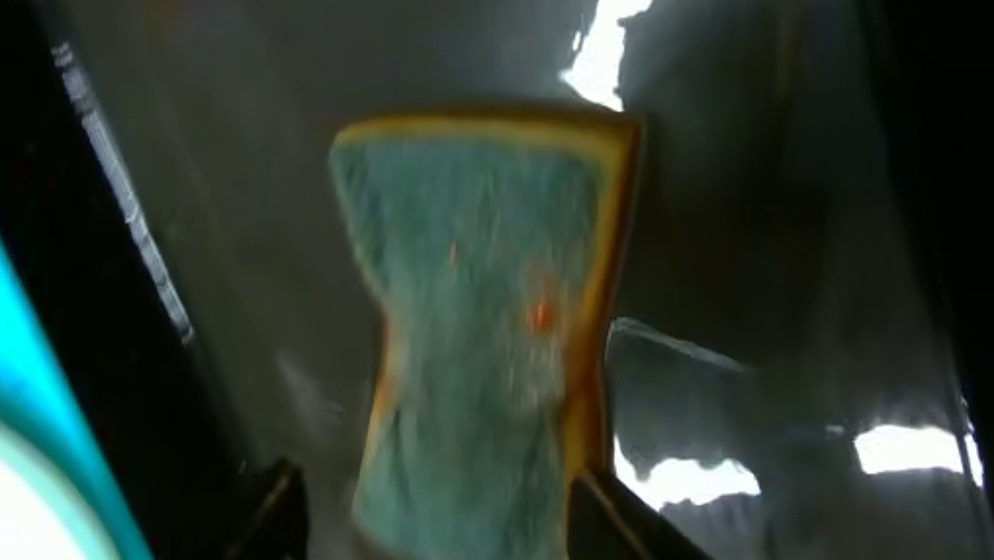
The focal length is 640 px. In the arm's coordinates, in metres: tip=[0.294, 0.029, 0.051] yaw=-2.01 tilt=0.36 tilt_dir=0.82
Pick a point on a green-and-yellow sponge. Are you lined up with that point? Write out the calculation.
Green-and-yellow sponge: at (478, 302)
Spot straight below the gripper: (492, 386)
Error right in the image ≈ -0.004 m
Error up in the image ≈ 0.017 m
Image right, in the arm's axes = (cos(yaw), sin(yaw)) = (cos(-2.01), sin(-2.01)) = (-0.425, -0.905)
Image up, in the arm's axes = (-sin(yaw), cos(yaw)) = (0.905, -0.425)
Move = error right × image right + error up × image up = -0.004 × (-0.425, -0.905) + 0.017 × (0.905, -0.425) = (0.017, -0.004) m
Target = tip + move = (0.294, 0.029) + (0.017, -0.004) = (0.311, 0.025) m
Length of the move = √(0.017² + (-0.004)²) = 0.017 m
Lined up (within 0.02 m)? 0.017 < 0.02, so yes
